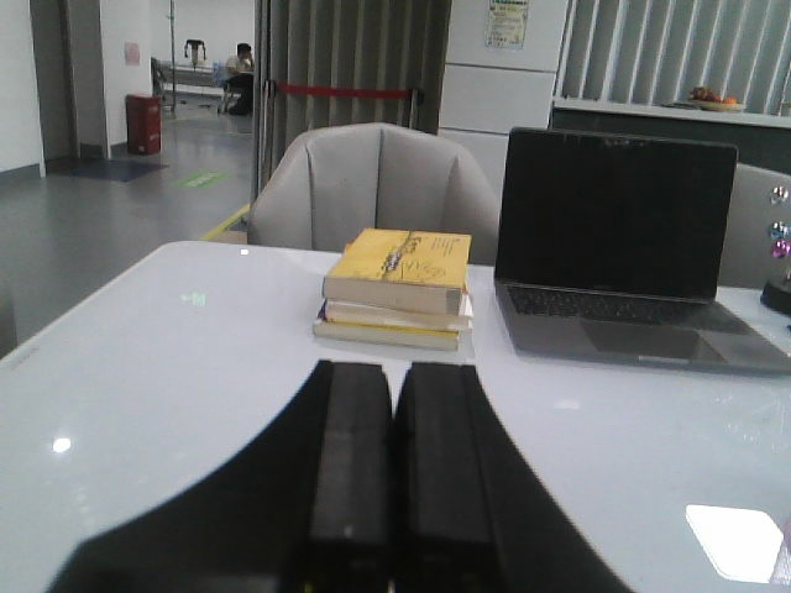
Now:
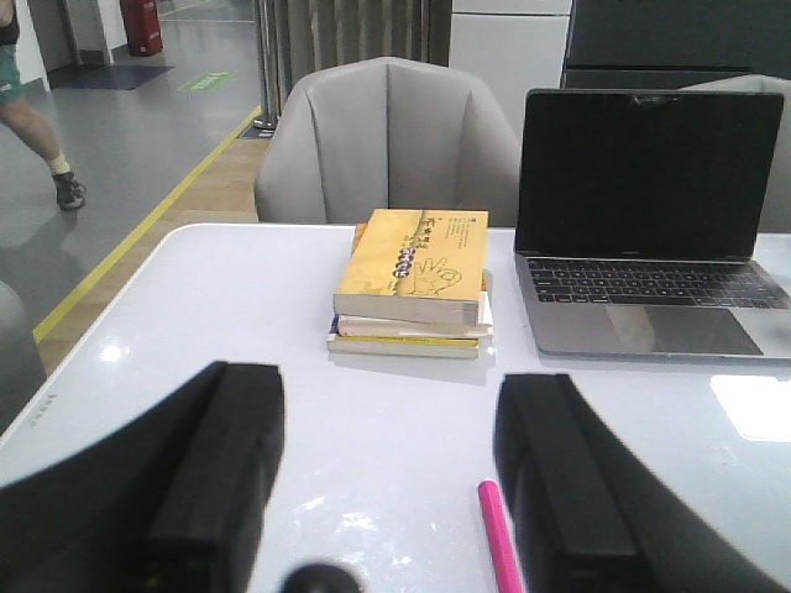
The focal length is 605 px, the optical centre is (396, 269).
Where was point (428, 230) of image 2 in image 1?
[414, 243]
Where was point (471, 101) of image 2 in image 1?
[457, 164]
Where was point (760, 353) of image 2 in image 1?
[725, 362]
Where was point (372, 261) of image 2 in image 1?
[362, 259]
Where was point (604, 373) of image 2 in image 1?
[579, 368]
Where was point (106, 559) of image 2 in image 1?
on the gripper
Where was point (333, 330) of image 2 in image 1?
[320, 316]
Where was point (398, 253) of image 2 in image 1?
[386, 255]
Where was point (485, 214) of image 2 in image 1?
[468, 237]
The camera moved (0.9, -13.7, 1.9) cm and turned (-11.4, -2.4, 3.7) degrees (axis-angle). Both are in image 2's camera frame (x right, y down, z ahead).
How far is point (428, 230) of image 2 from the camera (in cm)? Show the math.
Match in image 1: (414, 243)
Lens distortion: small
Without the rotation = (414, 243) rotated by (11.4, 2.4, -3.7) degrees = (435, 118)
Parallax in y = 118 - 230 = -112 px
Pixels from centre = 118 - 269 = -151 px
Depth = (focal length · move down - pixels from centre · move ahead) / parallax = (605 · (-13.7) - (-151) · 1.9) / (-112) = (-8288.5 - (-286.9)) / (-112) = -8001.6 / (-112) = 71.4 cm
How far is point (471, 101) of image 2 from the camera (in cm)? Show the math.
Match in image 1: (457, 164)
Lens distortion: small
Without the rotation = (457, 164) rotated by (11.4, 2.4, -3.7) degrees = (476, 28)
Parallax in y = 28 - 101 = -73 px
Pixels from centre = 28 - 269 = -241 px
Depth = (focal length · move down - pixels from centre · move ahead) / parallax = (605 · (-13.7) - (-241) · 1.9) / (-73) = (-8288.5 - (-457.9)) / (-73) = -7830.6 / (-73) = 107.3 cm
